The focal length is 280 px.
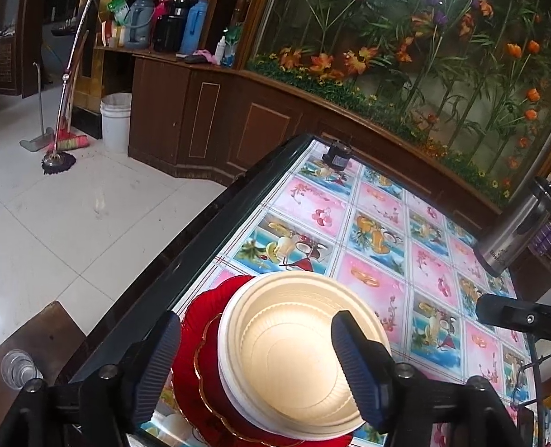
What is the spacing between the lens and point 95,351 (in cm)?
21.3

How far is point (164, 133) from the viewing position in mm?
1511

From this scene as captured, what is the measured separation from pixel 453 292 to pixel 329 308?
0.39 meters

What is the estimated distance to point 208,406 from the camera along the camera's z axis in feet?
0.63

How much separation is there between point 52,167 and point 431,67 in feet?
7.47

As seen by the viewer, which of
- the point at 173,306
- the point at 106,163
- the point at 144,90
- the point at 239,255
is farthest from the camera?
the point at 106,163

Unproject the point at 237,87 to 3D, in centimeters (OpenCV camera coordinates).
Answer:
(-19.7, -75.1, 139.5)

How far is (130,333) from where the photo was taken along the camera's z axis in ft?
0.79

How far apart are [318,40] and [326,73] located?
19.1cm

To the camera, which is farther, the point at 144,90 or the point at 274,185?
the point at 144,90

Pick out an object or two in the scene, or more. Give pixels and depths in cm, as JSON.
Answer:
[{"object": "patterned table", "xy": [393, 231], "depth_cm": 56.2}]

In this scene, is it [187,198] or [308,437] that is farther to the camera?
[187,198]

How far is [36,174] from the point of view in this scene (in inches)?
50.80

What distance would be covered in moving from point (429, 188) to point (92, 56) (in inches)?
92.16

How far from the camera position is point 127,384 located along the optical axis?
0.200 ft

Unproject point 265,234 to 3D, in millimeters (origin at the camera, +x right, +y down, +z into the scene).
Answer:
(-15, 17, 423)

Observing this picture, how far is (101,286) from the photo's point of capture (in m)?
0.99

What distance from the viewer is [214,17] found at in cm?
118.9
